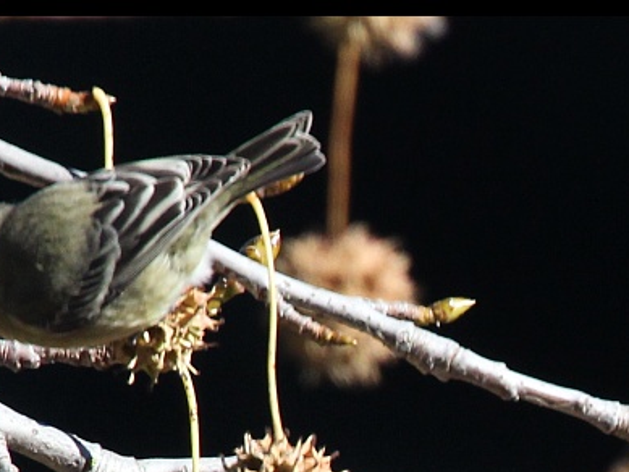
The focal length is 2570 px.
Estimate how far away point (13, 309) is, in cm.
50.4
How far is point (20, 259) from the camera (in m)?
0.506
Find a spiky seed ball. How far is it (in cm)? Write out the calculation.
Position in the image: (346, 278)
Opposite edges: (345, 383), (351, 225)
Size in pixels = √((351 - 345)² + (383 - 225)²) = 158 px
Real size ≈ 4.2 cm
Depth = focal length × real size / size in pixels = 2570 × 4.2 / 158 = 68.3 cm
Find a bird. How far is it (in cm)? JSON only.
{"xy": [104, 243], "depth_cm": 50.4}
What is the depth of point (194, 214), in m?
0.516
